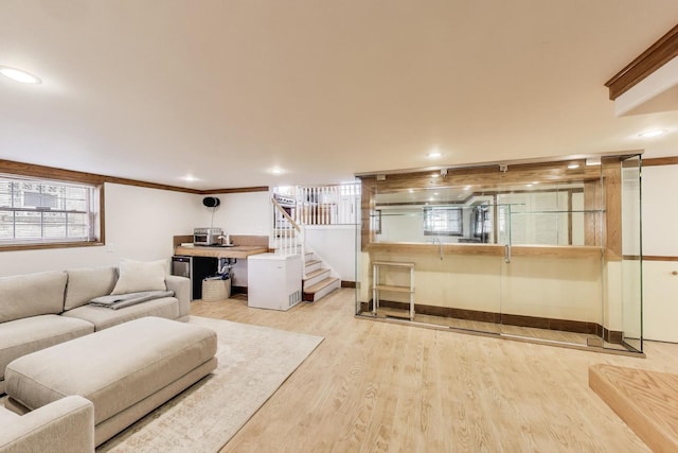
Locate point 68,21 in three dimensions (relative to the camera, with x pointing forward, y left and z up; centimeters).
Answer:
(95, 100, 76)

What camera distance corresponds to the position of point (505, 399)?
6.63 ft

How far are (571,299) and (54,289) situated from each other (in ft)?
19.7

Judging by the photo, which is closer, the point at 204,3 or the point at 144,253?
the point at 204,3

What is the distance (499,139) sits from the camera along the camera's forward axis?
2322 mm

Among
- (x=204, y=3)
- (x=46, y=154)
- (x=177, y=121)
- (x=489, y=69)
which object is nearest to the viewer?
(x=204, y=3)

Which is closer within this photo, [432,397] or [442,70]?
[442,70]

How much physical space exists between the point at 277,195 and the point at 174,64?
14.4 ft

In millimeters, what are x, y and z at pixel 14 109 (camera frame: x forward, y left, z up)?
(1718, 2179, 782)

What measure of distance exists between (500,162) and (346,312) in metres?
2.98

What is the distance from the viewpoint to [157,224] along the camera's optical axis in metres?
4.64

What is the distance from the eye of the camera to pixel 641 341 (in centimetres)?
274

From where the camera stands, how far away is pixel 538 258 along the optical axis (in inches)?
133

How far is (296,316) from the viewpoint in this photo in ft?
12.6

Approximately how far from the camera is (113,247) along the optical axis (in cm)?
401

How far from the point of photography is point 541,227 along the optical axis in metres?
3.38

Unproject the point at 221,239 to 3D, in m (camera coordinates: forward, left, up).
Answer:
(5.20, 2.38, -0.26)

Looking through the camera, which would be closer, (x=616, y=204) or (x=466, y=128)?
(x=466, y=128)

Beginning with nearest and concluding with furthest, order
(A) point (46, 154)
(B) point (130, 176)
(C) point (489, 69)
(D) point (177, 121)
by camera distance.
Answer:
(C) point (489, 69) → (D) point (177, 121) → (A) point (46, 154) → (B) point (130, 176)

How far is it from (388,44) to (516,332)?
368 centimetres

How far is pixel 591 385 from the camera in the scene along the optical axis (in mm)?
762

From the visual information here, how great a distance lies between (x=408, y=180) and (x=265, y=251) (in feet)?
9.56

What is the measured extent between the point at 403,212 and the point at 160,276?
11.6 feet
